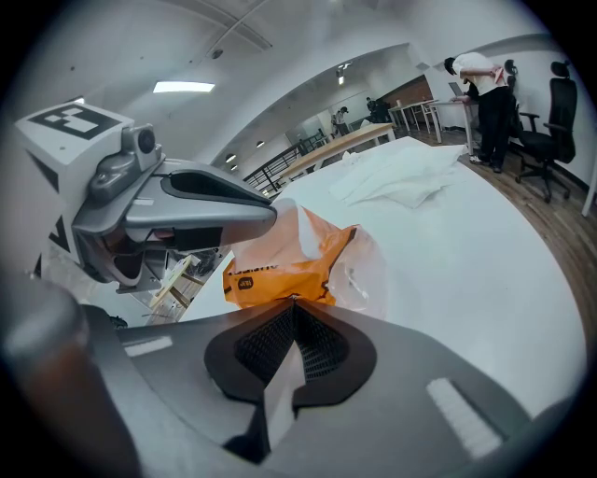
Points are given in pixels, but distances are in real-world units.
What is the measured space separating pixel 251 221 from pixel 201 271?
6.181ft

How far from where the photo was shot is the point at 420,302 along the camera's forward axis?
0.280 feet

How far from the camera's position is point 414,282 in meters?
0.099

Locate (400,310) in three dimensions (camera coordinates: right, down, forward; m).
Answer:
(0.080, 0.063, 0.091)

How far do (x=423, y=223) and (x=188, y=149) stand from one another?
16.768ft

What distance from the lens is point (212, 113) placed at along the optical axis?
2.390 meters

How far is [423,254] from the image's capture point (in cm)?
11.1

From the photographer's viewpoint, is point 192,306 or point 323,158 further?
point 323,158

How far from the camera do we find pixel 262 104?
2267 millimetres

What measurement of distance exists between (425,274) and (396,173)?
0.191 m

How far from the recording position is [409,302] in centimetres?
9.1

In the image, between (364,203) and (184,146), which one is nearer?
(364,203)

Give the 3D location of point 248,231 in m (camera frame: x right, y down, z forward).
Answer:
(-0.034, -0.001, 0.086)

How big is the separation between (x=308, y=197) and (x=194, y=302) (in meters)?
0.417

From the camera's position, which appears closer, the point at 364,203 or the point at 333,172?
the point at 364,203

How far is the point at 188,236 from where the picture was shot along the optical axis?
66 millimetres

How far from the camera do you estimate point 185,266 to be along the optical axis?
0.855m

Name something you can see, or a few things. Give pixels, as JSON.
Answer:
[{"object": "pack", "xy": [280, 267]}, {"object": "person", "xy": [479, 84]}]
